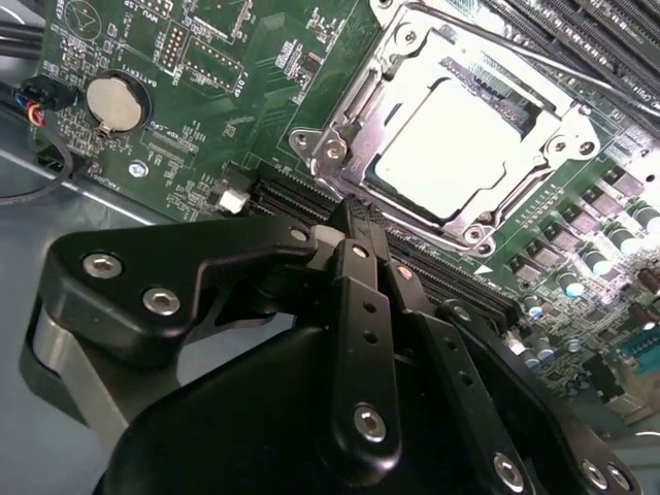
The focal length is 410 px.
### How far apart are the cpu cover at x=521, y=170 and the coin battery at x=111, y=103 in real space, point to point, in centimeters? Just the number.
15.5

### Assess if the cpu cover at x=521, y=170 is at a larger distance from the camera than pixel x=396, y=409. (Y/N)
Y

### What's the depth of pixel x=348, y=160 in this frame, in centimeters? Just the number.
15.7

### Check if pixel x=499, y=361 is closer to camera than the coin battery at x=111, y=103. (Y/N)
Y

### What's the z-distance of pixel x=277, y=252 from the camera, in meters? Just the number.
0.101

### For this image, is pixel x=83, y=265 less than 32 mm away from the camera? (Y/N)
N

